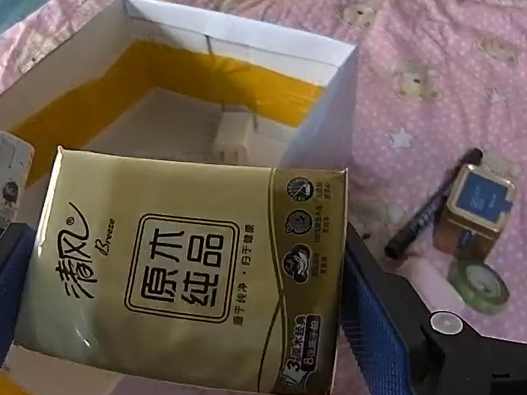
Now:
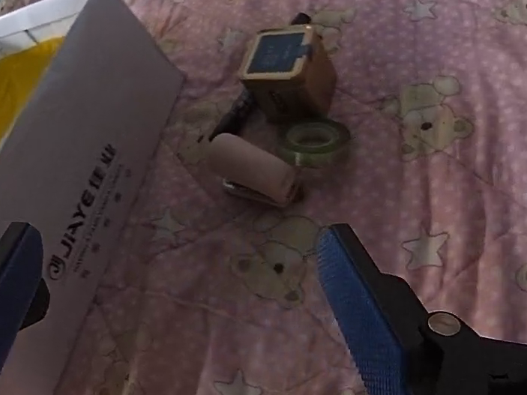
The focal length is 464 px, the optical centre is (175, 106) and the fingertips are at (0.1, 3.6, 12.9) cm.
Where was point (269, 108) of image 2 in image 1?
[446, 236]
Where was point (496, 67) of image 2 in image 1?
out of view
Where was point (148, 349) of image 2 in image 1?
out of view
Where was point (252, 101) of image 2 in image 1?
[428, 221]
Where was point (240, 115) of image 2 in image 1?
[416, 232]
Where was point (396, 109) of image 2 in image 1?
out of view
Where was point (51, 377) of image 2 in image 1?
out of view
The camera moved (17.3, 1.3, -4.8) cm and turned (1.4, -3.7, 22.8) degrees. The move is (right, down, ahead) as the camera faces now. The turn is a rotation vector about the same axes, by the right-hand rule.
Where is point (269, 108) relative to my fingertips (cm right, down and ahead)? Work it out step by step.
Same point in image 1: (446, 236)
Lens distortion: too large to triangulate
Depth by eye ≈ 31.6 cm
Right of the camera = (x − centre x) × depth / focal length = (269 − 175) × 31.6 / 464 = 6.4 cm
Down from the camera = (y − centre y) × depth / focal length = (108 − 106) × 31.6 / 464 = 0.1 cm
Offset = (right, down, depth) − fingertips = (6.4, 0.1, 31.6) − (0.1, 3.6, 12.9) = (6.3, -3.5, 18.7) cm
If I closed now, would that point be between the fingertips? no
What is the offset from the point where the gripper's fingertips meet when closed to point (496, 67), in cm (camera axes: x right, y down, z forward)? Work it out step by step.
Same point in image 1: out of view, so can't triangulate
Depth by eye ≈ 24.6 cm
Right of the camera ≈ 20.7 cm
Down from the camera ≈ -2.6 cm
Offset = (right, down, depth) − fingertips = (20.7, -2.6, 24.6) − (0.1, 3.6, 12.9) = (20.6, -6.2, 11.7) cm
If I closed now, would that point be between the fingertips? no
